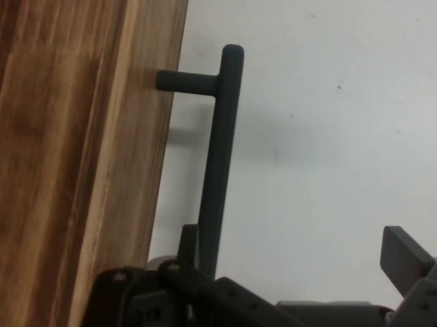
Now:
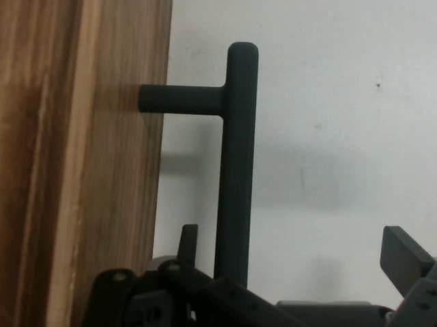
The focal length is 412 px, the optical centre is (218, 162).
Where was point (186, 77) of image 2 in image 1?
[190, 70]
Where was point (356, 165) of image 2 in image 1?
[317, 147]
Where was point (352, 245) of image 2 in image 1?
[309, 209]
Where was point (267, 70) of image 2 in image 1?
[254, 69]
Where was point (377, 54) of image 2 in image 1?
[341, 63]
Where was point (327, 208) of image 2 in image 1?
[292, 179]
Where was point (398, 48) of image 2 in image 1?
[357, 59]
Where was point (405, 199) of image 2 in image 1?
[353, 176]
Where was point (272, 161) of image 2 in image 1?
[252, 140]
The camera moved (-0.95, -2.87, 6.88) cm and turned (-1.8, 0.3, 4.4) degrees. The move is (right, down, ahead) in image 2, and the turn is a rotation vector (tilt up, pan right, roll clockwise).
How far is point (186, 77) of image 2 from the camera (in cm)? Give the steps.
In image 1: (190, 70)
Lens distortion: small
Corrected for the turn = (190, 70) rotated by (1.8, -0.3, -4.4) degrees = (180, 59)
Shift in y = 59 - 77 = -18 px
Pixels from centre = 59 - 162 = -103 px
Depth = (focal length * move down - pixels from centre * move ahead) / shift = (412 * (-2.87) - (-103) * 6.88) / (-18) = (-1182.44 - (-708.64)) / (-18) = -473.8 / (-18) = 26.3 cm
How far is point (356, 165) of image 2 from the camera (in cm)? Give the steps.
In image 1: (317, 147)
Lens distortion: small
Corrected for the turn = (317, 147) rotated by (1.8, -0.3, -4.4) degrees = (313, 127)
Shift in x = 313 - 356 = -43 px
Pixels from centre = 313 - 218 = 95 px
Depth = (focal length * move right - pixels from centre * move ahead) / shift = (412 * (-0.95) - 95 * 6.88) / (-43) = (-391.4 - 653.6) / (-43) = -1045 / (-43) = 24.3 cm
